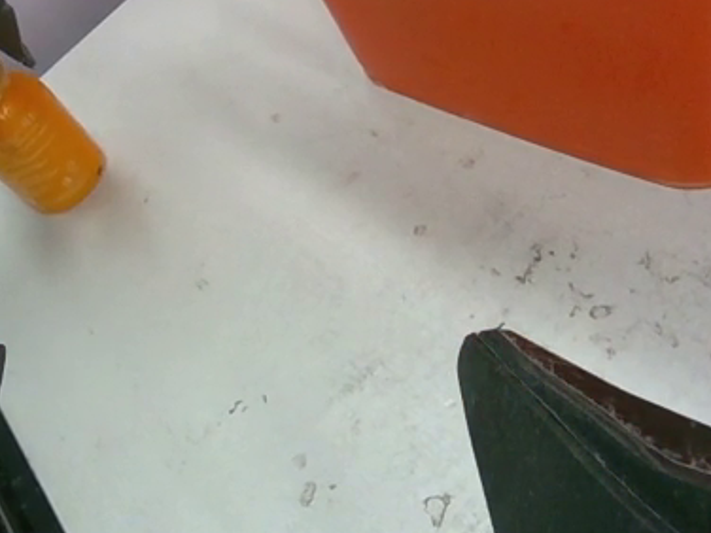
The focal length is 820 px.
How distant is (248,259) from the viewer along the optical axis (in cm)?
46.1

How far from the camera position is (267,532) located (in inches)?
14.72

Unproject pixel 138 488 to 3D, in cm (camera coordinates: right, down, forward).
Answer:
(-11.0, 11.2, 40.7)

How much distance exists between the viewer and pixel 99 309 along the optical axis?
1.576 feet

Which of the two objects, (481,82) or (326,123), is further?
(326,123)

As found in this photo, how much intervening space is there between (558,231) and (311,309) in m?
0.13

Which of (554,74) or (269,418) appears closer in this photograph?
(554,74)

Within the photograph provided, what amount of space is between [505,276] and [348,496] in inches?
4.97

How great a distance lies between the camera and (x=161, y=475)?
40.8cm

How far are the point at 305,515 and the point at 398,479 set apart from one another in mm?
45

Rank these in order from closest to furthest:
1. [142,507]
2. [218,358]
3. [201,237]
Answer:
[142,507]
[218,358]
[201,237]

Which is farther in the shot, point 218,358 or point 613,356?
point 218,358

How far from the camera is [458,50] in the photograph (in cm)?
40.4

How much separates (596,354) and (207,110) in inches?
11.79

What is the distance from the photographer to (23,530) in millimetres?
420

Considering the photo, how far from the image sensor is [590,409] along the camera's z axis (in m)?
0.11

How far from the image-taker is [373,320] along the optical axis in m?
0.41

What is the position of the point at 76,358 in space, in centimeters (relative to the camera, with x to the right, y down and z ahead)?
(-16.4, 5.4, 46.6)

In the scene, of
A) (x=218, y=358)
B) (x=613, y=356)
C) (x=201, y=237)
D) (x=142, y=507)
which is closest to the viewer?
(x=613, y=356)

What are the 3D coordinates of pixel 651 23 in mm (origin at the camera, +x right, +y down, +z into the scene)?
(107, -89, 314)

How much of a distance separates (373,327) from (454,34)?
14.6cm

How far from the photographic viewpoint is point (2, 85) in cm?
46.6

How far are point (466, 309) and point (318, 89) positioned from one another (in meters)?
0.19
